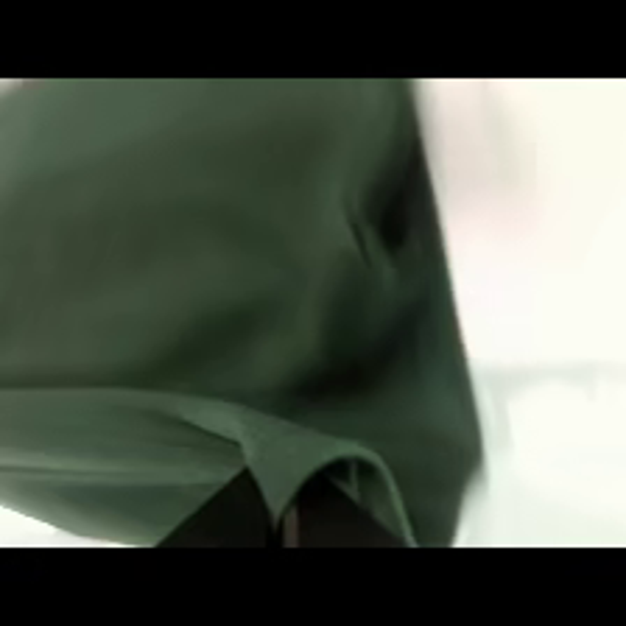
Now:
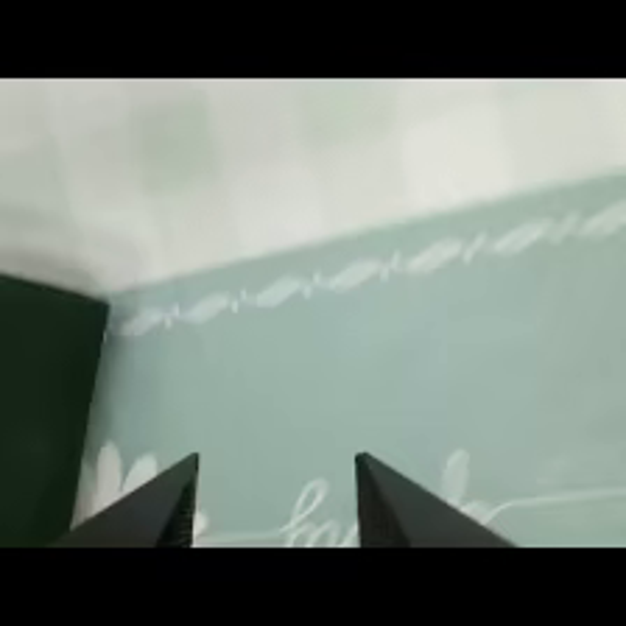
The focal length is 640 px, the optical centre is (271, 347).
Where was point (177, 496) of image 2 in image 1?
on the gripper
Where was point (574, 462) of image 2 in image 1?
out of view
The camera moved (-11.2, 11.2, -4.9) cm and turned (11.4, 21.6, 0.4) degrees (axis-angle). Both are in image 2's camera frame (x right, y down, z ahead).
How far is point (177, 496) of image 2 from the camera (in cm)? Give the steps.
Match in image 1: it moves with the camera, so can't triangulate
Depth by eye ≈ 16.3 cm
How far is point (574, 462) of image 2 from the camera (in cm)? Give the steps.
Match in image 1: out of view, so can't triangulate
Depth by eye ≈ 27.8 cm
